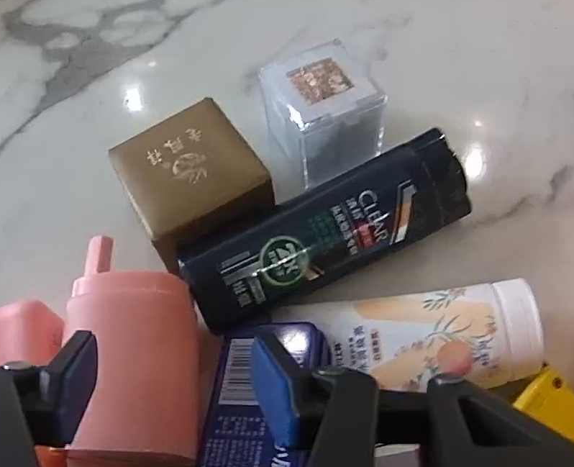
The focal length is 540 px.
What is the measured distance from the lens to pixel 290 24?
1.074 ft

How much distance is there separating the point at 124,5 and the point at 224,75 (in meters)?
0.117

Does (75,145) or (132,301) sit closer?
(132,301)

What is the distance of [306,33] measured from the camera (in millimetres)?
322

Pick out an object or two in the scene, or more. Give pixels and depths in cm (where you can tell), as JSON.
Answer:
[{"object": "dark shampoo bottle", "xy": [322, 236], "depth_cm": 21.8}, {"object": "pink bottle", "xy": [133, 365], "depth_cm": 17.8}, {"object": "white peach-print bottle", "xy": [437, 329], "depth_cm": 20.3}, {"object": "blue box", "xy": [243, 380]}, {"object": "clear cube", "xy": [322, 121]}, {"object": "brown box", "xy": [189, 171], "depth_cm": 22.2}]

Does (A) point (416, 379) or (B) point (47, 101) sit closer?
(A) point (416, 379)

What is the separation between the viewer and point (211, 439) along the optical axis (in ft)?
0.603

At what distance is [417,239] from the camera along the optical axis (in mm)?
236

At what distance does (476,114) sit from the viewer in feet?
0.928

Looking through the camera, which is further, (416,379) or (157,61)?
(157,61)

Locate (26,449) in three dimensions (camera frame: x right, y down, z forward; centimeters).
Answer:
(-3.4, 3.0, 6.2)

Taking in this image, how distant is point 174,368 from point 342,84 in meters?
0.143

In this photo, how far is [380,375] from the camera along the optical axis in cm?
20.3

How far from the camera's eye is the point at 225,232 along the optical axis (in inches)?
8.65

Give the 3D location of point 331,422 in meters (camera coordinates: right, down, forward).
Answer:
(0.008, 0.029, 0.080)

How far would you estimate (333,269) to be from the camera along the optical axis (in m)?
0.223

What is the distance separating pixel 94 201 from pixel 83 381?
0.585 ft

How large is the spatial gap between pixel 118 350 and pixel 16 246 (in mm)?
121
